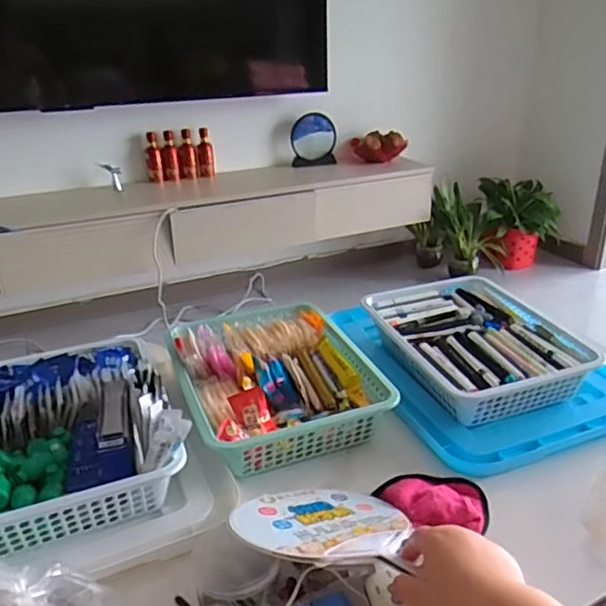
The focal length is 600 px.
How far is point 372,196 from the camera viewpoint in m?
2.226

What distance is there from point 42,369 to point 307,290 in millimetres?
1679

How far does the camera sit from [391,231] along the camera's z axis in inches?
96.19

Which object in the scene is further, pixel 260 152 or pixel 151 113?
pixel 260 152

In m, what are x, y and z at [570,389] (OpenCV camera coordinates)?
(0.389, 0.125, 0.847)

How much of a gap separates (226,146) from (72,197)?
1.774 feet

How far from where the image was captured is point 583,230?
2.523m

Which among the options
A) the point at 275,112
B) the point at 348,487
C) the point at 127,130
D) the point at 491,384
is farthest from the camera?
the point at 275,112

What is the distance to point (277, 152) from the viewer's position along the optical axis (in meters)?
2.236

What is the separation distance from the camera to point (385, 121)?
228.3 centimetres

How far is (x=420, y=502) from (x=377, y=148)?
183.6 centimetres

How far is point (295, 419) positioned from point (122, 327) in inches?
55.78

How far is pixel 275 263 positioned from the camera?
93.69 inches

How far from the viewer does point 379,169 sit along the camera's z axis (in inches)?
88.26

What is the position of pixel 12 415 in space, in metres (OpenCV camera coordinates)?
(-0.352, 0.137, 0.751)

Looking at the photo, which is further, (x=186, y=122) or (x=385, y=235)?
(x=385, y=235)

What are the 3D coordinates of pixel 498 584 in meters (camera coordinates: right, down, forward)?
(0.140, 0.201, 0.416)

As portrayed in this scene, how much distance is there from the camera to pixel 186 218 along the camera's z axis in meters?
2.087

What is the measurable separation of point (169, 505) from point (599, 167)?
227.3 cm

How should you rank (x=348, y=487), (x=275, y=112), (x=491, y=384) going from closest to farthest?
(x=348, y=487) → (x=491, y=384) → (x=275, y=112)

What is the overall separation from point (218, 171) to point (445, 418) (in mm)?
1531

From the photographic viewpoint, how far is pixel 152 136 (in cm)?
201.0

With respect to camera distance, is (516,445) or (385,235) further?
(385,235)
